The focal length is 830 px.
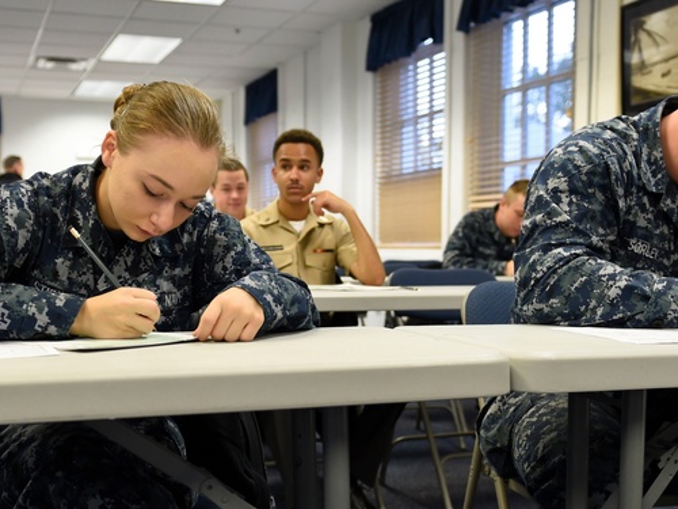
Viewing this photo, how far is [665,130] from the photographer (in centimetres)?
154

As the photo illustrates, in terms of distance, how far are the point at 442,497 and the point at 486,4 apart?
368cm

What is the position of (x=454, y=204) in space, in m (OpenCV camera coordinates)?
(0.85, -0.37, 6.04)

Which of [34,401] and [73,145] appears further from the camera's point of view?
[73,145]

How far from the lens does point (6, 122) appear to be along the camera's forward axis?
1063 cm

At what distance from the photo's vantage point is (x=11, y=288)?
1130 millimetres

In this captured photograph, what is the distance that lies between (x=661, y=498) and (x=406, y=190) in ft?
18.3

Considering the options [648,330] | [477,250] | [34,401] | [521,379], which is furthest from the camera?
[477,250]

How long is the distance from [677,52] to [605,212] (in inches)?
110

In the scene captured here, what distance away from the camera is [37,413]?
29.8 inches

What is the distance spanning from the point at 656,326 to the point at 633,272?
0.31ft

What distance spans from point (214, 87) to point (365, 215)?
3.64m

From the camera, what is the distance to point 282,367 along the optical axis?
32.5 inches

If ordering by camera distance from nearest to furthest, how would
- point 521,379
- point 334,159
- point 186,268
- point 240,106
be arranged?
point 521,379, point 186,268, point 334,159, point 240,106

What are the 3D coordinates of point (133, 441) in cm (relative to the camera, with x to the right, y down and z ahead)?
(-23, 21, 92)

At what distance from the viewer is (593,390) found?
927mm

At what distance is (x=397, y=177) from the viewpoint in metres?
6.93

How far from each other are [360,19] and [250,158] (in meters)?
3.54

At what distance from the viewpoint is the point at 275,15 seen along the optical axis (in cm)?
683

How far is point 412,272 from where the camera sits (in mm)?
3252

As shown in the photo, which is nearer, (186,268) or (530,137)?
(186,268)

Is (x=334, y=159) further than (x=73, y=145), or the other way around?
(x=73, y=145)

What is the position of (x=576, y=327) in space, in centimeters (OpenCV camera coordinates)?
(37, 11, 128)
